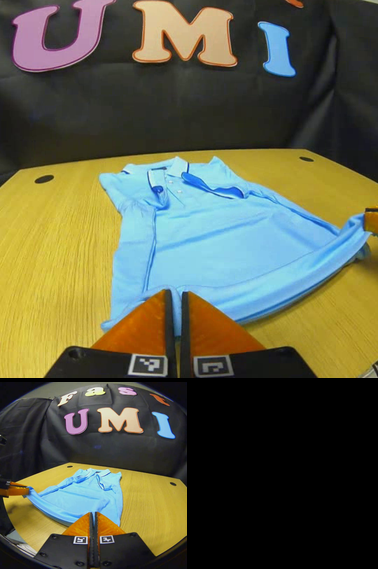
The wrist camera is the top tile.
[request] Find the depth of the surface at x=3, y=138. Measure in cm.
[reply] 49 cm
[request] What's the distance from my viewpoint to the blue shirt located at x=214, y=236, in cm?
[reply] 29 cm
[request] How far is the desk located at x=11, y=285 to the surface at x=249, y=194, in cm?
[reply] 41 cm
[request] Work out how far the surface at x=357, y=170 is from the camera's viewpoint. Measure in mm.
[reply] 712 mm
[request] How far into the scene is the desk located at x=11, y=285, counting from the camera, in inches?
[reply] 7 in
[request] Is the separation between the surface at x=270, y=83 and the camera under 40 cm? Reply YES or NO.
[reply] NO
